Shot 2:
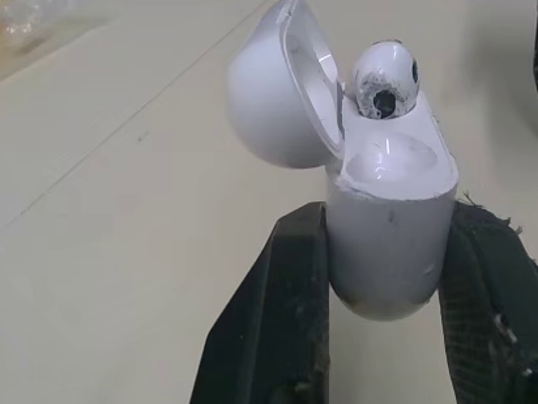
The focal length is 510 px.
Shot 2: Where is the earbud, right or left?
Right.

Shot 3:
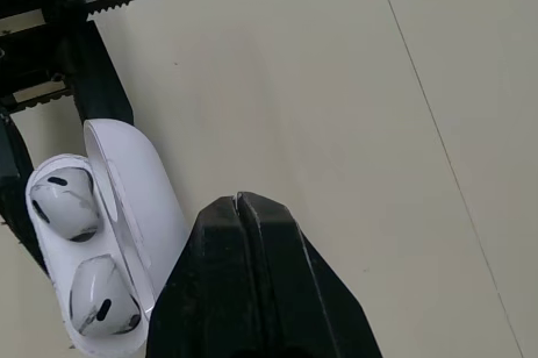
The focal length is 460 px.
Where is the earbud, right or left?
Left.

